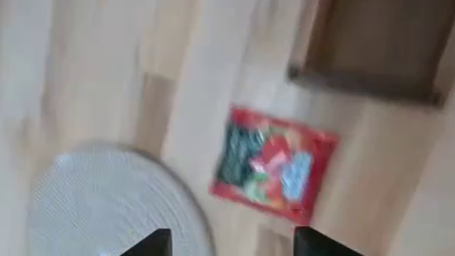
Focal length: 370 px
Looking at the picture, what's the actual width of the red sachet? -> The physical width of the red sachet comes out to 0.071 m.
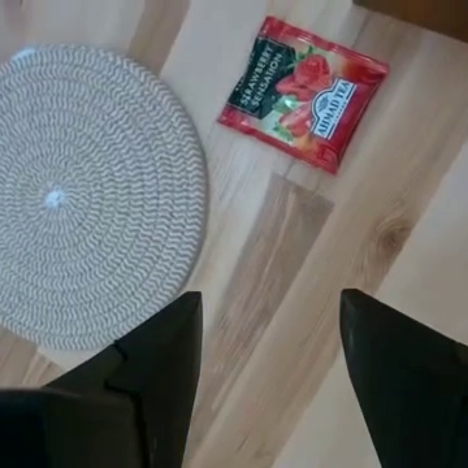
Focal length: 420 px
Looking at the picture, what's the actual width of the loose sachet? -> The physical width of the loose sachet comes out to 0.070 m.
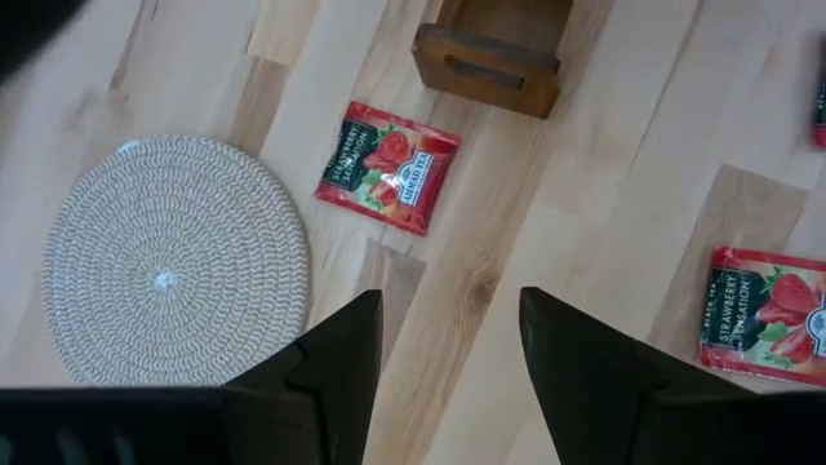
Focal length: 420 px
Looking at the picture, what's the actual width of the sachet? -> The physical width of the sachet comes out to 0.070 m.
